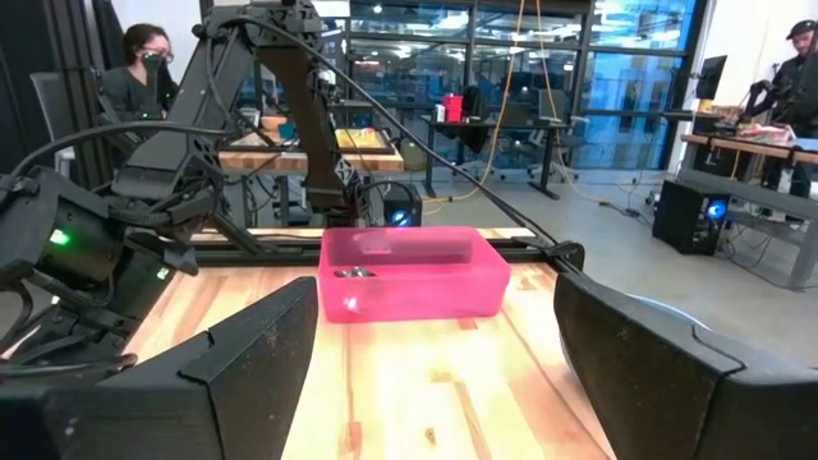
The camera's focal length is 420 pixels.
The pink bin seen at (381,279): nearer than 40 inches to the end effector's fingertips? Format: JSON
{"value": true}
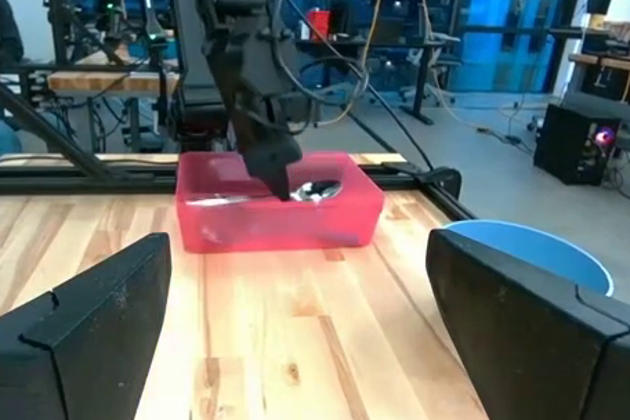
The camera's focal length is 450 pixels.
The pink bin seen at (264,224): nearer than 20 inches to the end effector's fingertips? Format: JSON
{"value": true}
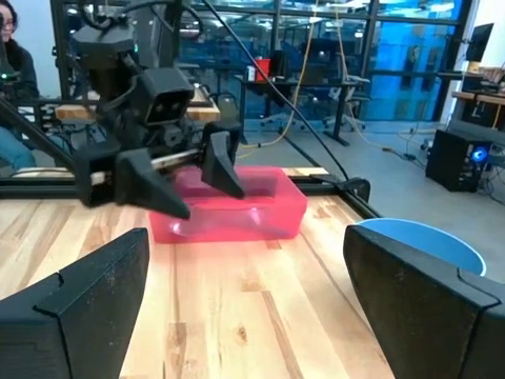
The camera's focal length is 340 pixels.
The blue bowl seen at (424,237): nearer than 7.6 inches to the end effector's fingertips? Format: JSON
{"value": false}
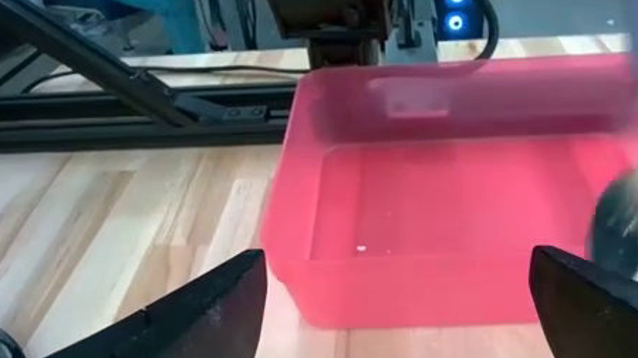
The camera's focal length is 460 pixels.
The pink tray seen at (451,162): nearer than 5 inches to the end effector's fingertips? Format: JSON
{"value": false}
